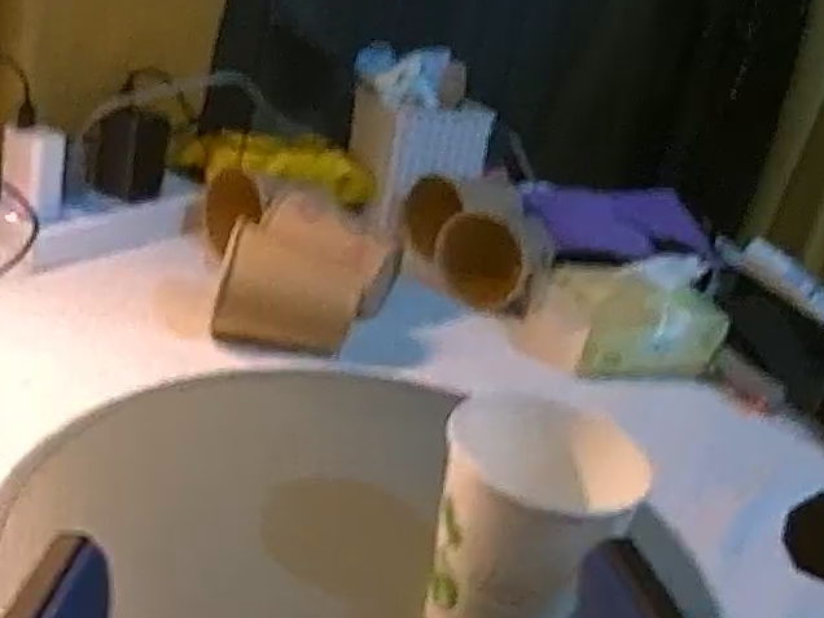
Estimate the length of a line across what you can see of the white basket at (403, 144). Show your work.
Physical size ≈ 11.7 cm
Edges: (349, 150), (481, 172)
Size in pixels = √((481 - 349)² + (172 - 150)²) = 134 px
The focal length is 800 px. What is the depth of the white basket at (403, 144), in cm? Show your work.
Depth = focal length · physical size / size in pixels = 800 · 11.7 / 134 = 69.9 cm
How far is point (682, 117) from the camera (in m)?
1.13
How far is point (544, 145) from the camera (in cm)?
109.7
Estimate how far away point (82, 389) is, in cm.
39.8
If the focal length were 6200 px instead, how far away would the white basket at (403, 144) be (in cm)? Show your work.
Depth = focal length · physical size / size in pixels = 6200 · 11.7 / 134 = 541.3 cm
